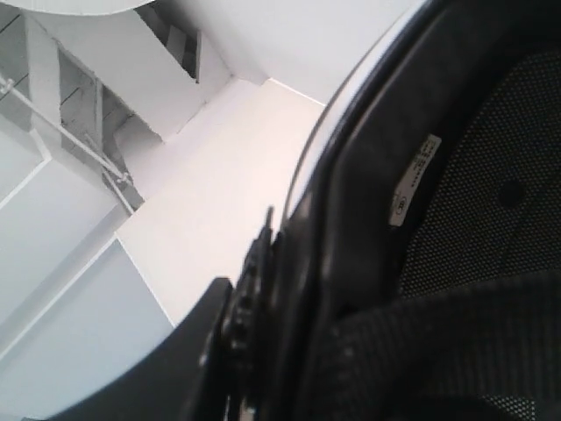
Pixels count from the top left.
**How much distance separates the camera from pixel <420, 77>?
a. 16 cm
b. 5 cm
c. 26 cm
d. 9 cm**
d

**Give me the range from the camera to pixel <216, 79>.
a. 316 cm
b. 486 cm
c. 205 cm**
c

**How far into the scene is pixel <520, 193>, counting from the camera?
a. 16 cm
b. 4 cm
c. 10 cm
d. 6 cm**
a

